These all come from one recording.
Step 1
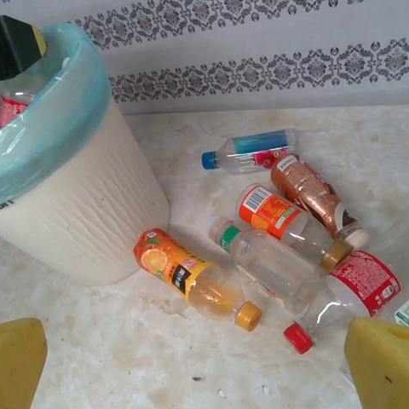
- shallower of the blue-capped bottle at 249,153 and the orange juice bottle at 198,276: orange juice bottle
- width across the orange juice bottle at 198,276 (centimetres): 5.6
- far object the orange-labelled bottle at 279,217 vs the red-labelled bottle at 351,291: orange-labelled bottle
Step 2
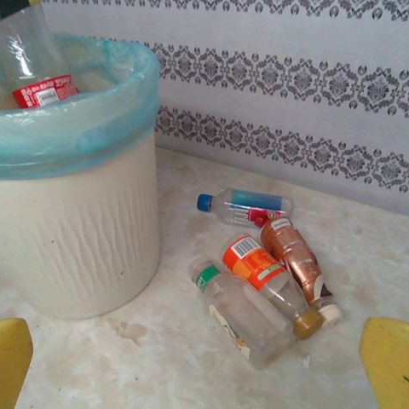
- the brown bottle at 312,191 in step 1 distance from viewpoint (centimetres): 44.5
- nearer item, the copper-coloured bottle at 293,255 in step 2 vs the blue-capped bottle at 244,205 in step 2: copper-coloured bottle
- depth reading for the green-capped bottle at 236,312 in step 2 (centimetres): 40.2
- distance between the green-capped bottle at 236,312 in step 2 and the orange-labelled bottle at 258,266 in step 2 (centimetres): 7.2
